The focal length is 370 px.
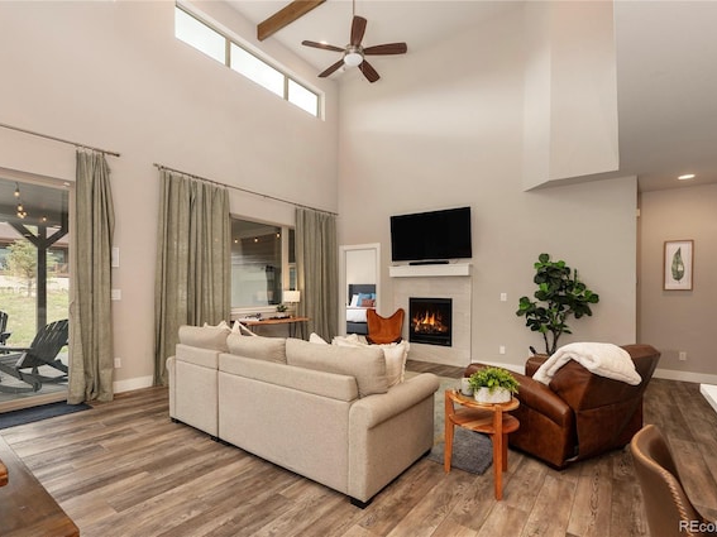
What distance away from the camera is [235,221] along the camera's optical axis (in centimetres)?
594

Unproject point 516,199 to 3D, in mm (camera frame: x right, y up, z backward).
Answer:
(2392, 1054, -5684)

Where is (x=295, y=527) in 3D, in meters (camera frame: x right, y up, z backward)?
(-0.34, -1.40, -2.03)

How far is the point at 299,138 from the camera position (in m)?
6.84

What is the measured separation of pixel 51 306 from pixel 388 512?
4.07 m

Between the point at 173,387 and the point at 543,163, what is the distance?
16.9 ft

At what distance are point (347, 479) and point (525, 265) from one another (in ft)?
14.5

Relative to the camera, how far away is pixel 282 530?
2.00 metres

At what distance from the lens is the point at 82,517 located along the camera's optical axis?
6.83 ft

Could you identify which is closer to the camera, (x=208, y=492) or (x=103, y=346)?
(x=208, y=492)

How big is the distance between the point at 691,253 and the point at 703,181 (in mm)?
957

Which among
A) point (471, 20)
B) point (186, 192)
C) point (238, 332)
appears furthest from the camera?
point (471, 20)

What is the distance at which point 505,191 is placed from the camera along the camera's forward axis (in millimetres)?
5781

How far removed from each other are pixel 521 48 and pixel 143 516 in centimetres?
691

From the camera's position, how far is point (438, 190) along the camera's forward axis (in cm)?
644

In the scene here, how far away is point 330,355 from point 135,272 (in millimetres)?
3336

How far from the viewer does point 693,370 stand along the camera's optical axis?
5101 mm

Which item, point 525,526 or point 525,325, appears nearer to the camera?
point 525,526

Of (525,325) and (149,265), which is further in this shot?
(525,325)

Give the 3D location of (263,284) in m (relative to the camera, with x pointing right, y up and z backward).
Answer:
(-1.66, -0.29, -6.57)

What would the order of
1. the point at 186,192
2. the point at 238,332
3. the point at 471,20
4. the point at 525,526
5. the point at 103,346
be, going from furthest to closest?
the point at 471,20, the point at 186,192, the point at 103,346, the point at 238,332, the point at 525,526

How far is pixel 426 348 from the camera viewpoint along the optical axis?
6436 millimetres

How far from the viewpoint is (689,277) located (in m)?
5.14
